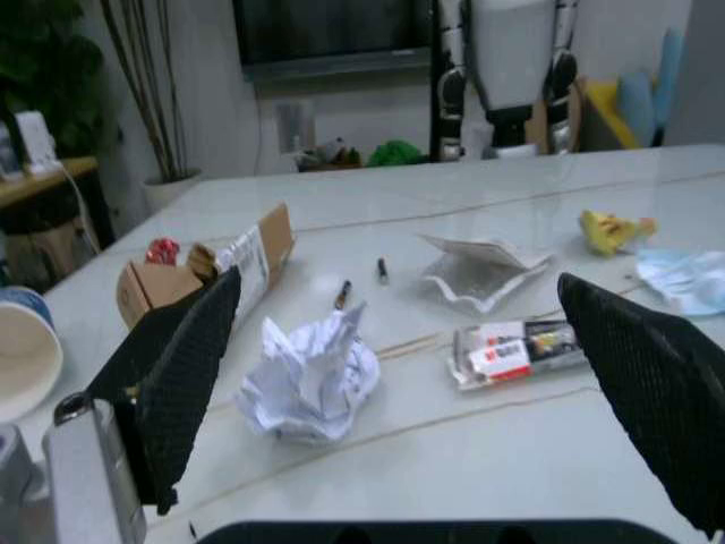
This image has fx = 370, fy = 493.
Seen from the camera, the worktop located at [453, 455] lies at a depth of 27 cm.
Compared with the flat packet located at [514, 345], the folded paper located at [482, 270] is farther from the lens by 9 cm.
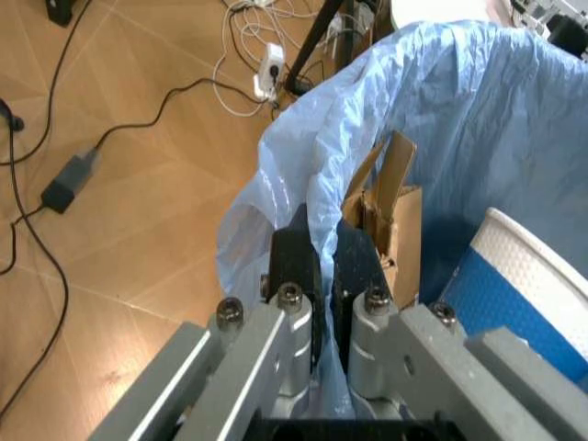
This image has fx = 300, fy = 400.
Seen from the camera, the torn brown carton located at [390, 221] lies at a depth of 16 cm.
